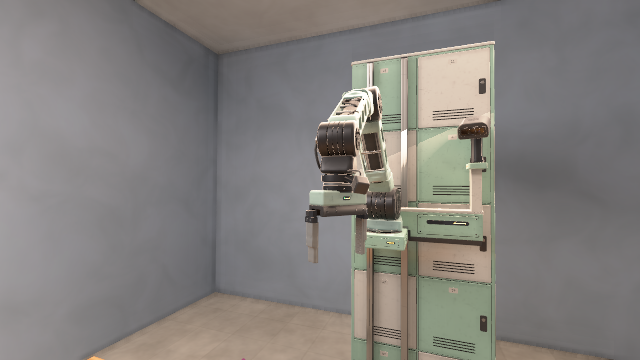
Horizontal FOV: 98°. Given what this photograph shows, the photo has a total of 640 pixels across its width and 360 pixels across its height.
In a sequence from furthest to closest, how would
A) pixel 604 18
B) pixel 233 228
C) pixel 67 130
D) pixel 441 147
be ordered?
pixel 233 228, pixel 604 18, pixel 67 130, pixel 441 147

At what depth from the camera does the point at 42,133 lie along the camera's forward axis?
1.671m

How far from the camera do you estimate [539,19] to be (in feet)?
6.822

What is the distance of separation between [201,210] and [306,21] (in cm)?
205.7

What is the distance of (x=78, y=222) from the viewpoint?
6.051 feet

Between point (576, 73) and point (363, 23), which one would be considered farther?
point (363, 23)

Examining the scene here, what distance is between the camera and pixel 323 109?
2.657m

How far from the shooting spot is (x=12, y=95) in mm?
1549

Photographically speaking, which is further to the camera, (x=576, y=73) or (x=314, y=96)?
(x=314, y=96)

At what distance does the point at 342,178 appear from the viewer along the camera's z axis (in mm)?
527

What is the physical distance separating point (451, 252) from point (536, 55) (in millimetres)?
1895

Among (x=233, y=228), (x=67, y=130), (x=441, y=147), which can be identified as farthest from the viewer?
(x=233, y=228)

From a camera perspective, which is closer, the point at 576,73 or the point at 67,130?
the point at 67,130

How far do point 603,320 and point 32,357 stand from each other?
11.849 feet

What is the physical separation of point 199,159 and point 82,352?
1.703 m

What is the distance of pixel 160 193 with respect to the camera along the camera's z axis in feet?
7.934

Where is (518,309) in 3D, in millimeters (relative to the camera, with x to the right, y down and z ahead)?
(1475, 963, 2090)

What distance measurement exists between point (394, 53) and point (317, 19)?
72.9cm

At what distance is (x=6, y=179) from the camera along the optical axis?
1.526 metres

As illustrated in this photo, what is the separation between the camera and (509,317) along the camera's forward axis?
2.109 meters

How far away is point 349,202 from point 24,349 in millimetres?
2223

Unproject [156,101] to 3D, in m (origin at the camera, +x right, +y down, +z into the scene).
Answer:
(-1.385, -0.665, 2.383)

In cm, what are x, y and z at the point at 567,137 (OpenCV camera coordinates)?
(176.7, -30.3, 200.8)
